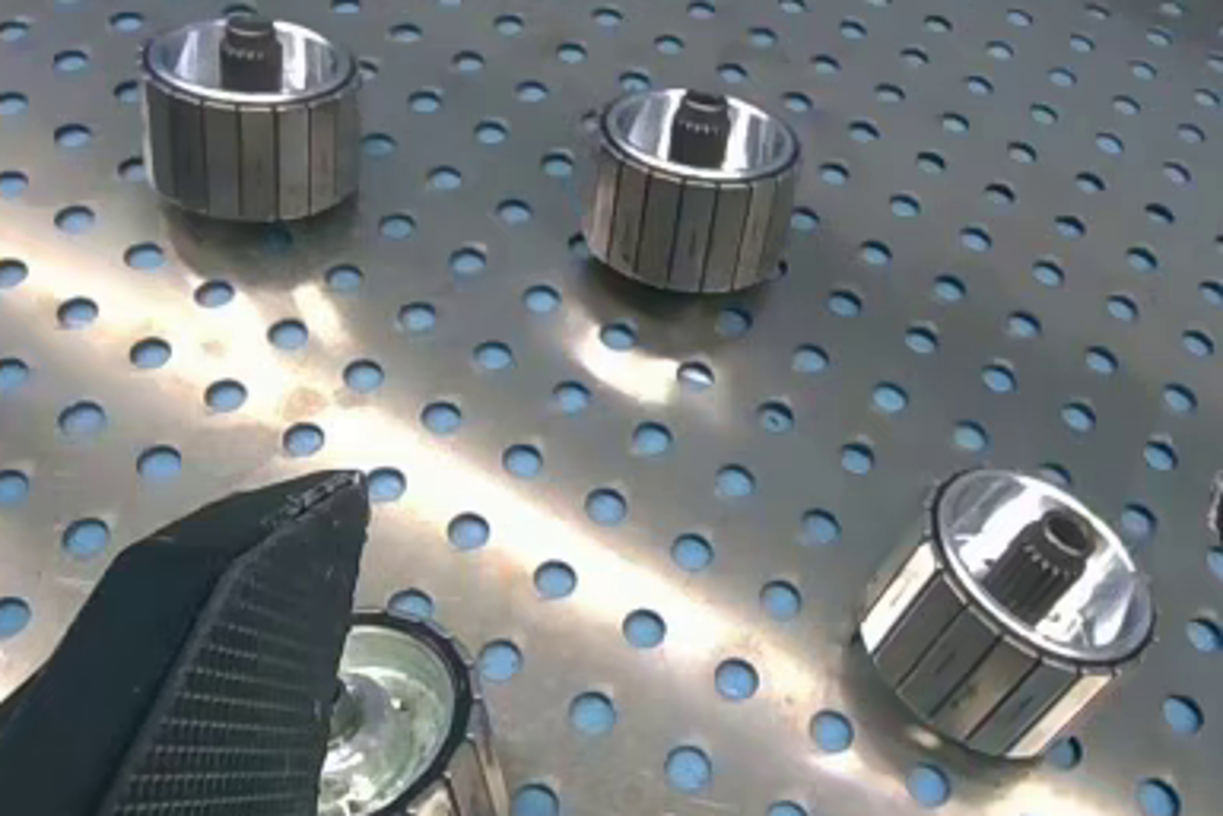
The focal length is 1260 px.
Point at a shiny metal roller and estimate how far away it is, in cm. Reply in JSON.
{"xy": [697, 169], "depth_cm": 21.9}
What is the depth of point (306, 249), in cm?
23.7
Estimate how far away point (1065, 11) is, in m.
0.334
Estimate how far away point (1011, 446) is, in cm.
23.3
